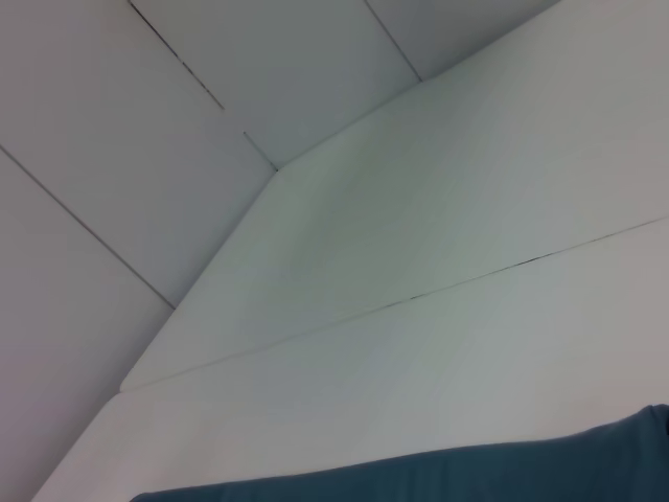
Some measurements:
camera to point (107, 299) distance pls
105 cm.
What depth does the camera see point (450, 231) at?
64 cm.
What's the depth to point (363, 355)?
57 cm.
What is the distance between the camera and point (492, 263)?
55 cm.
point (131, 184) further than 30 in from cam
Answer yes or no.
Yes.
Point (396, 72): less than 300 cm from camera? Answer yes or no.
Yes.
